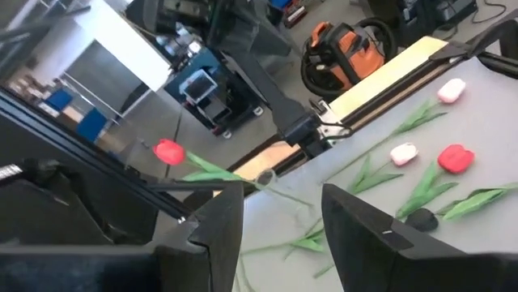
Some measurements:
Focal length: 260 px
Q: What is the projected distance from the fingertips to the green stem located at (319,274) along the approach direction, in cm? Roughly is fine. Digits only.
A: 25
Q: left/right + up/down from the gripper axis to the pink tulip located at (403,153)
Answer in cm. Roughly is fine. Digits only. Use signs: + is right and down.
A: 25, 12
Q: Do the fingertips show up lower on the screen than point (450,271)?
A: No.
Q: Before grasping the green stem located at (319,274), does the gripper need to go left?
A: No.
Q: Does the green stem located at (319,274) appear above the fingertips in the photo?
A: No.
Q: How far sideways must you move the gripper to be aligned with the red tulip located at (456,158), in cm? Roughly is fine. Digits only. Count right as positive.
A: 30
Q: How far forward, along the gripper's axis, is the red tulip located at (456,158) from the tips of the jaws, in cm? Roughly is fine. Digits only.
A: 28
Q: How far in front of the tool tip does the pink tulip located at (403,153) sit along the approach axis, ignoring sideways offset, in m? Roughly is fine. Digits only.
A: 0.35
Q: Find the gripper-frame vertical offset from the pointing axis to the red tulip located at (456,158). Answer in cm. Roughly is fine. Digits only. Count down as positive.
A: 10
